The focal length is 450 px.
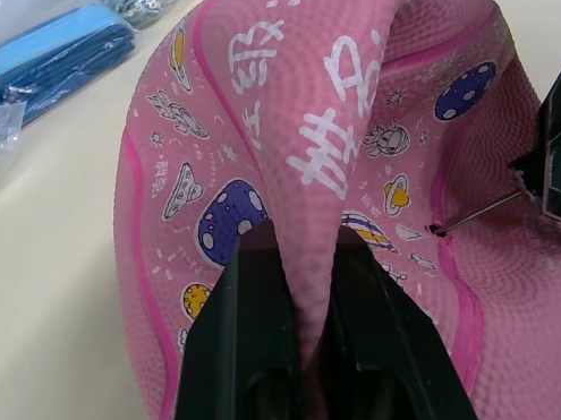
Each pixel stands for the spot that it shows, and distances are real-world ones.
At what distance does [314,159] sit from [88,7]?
51.7cm

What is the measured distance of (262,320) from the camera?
0.06m

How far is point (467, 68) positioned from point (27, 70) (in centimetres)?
41.7

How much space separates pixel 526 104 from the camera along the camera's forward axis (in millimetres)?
138

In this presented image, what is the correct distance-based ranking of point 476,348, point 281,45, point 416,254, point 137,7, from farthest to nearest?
point 137,7, point 416,254, point 476,348, point 281,45

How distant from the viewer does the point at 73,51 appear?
0.43 metres

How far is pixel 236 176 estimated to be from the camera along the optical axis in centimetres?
11.6

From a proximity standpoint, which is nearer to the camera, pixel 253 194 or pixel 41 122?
pixel 253 194

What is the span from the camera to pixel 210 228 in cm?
12.2

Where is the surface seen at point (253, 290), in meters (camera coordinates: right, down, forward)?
(-0.004, 0.011, 0.063)

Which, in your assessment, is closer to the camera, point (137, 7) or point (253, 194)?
point (253, 194)

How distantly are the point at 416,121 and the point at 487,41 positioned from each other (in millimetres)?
29

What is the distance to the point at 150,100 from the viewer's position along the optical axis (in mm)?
138

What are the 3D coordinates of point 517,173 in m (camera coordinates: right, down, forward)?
(0.069, -0.011, 0.135)

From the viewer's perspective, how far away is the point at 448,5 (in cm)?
10.5

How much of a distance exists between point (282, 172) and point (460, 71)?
93 mm

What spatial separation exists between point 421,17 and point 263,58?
0.05 m

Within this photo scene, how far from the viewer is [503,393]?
91 mm

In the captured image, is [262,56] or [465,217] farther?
[465,217]

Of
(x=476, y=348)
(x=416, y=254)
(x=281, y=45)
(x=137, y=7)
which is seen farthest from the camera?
(x=137, y=7)

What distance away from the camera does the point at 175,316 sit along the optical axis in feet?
0.38

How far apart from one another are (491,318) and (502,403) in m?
0.02

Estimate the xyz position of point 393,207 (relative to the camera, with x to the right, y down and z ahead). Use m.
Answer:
(0.034, -0.001, 0.137)
